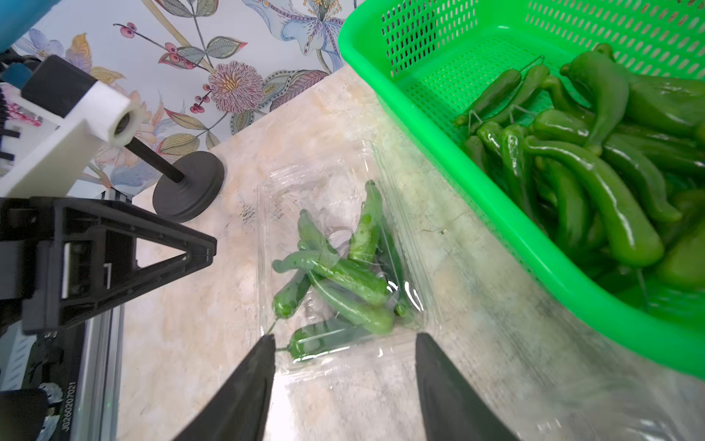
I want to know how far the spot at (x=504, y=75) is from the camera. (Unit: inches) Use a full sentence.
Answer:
From where the picture was taken, the spot at (x=504, y=75) is about 10.5 inches away.
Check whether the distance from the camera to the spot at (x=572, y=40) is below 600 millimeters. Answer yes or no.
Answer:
yes
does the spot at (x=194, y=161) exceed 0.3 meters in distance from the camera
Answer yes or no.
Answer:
yes
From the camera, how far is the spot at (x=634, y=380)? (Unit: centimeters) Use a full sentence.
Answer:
The camera is separated from the spot at (x=634, y=380) by 16.3 centimeters.
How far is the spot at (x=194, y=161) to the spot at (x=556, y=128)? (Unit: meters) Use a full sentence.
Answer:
Between the spot at (x=194, y=161) and the spot at (x=556, y=128), the distance is 0.437 meters.
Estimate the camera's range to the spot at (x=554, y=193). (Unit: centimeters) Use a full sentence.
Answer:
Relative to the camera, the spot at (x=554, y=193) sits at a depth of 19.1 centimeters.
